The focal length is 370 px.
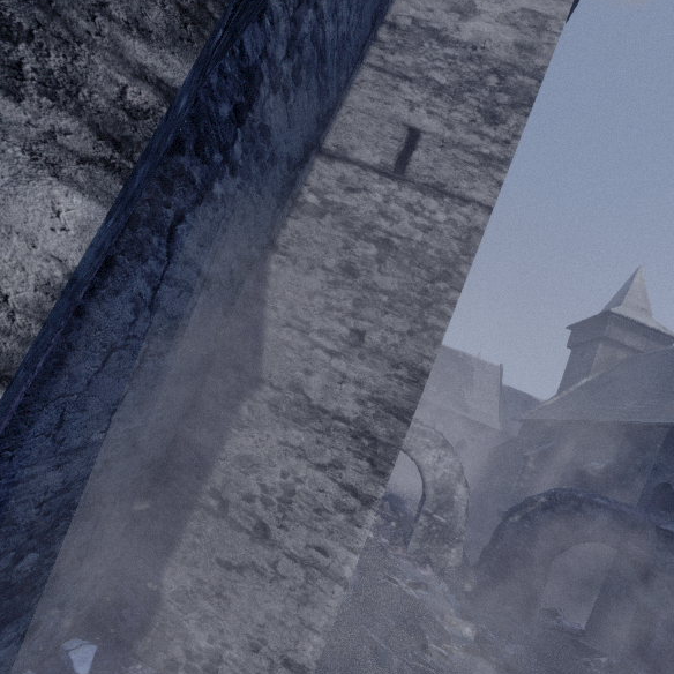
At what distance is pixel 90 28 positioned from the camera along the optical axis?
129 centimetres

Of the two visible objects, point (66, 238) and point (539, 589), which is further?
point (539, 589)

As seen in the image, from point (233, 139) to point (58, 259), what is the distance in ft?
7.76

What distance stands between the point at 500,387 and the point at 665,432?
70.3 ft

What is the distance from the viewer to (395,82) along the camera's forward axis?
5.40 meters

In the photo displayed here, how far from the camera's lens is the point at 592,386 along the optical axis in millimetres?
20927

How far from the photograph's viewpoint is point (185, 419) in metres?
4.41

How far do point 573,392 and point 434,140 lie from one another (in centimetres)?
2166

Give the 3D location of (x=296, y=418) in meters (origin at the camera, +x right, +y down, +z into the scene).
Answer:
(-0.50, 0.99, 4.47)

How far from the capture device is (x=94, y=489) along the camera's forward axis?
323cm

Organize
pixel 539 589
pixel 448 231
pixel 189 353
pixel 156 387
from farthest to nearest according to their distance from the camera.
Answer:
pixel 539 589 > pixel 448 231 > pixel 189 353 > pixel 156 387

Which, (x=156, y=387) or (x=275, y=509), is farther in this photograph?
(x=275, y=509)

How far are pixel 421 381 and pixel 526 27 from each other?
553 cm

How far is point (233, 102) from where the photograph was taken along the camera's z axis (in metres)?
2.97

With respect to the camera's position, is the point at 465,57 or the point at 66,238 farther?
the point at 465,57

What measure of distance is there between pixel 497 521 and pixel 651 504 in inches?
272

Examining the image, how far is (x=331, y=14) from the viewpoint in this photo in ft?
13.1

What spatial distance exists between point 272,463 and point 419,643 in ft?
16.5

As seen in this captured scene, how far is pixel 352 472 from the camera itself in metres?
4.32

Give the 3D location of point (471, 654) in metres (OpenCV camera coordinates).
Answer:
(2.64, 6.26, 7.32)

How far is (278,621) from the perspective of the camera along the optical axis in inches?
159

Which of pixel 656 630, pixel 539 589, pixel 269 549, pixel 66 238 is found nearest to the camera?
pixel 66 238

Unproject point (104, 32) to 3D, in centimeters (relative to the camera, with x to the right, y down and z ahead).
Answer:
(-84, -109, 131)
